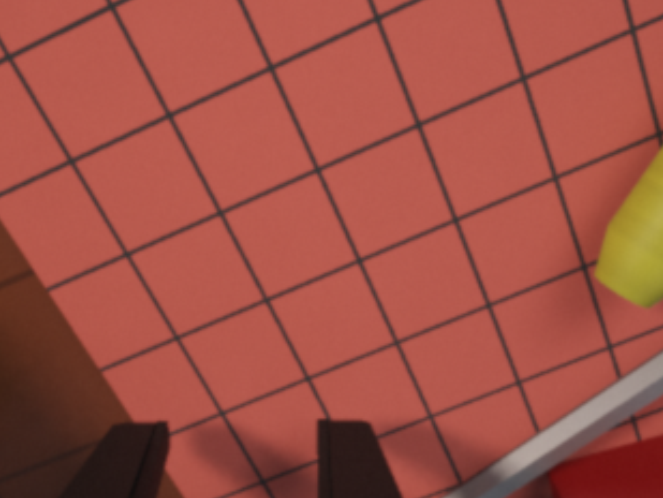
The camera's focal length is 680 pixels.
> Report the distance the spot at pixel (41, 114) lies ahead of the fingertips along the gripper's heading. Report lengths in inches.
0.3 inches.
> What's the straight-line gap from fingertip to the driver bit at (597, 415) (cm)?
5.6 centimetres.
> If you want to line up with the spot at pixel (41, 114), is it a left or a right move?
Left.
